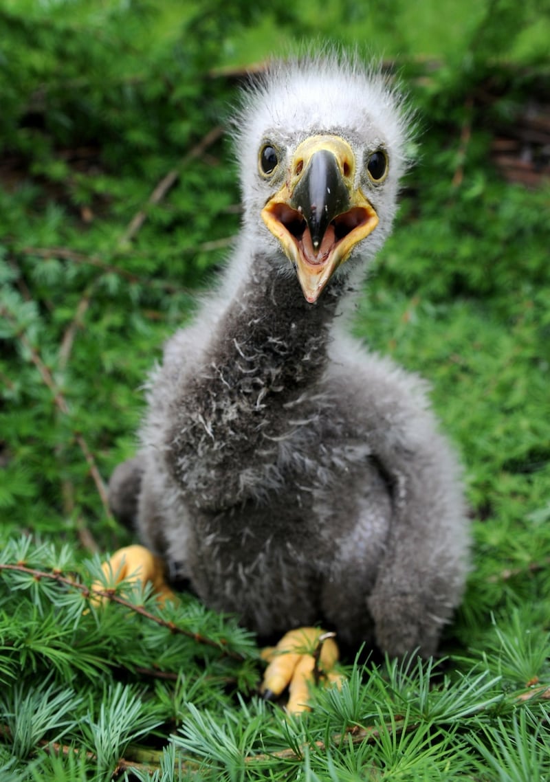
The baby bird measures 12.9 centimeters across.
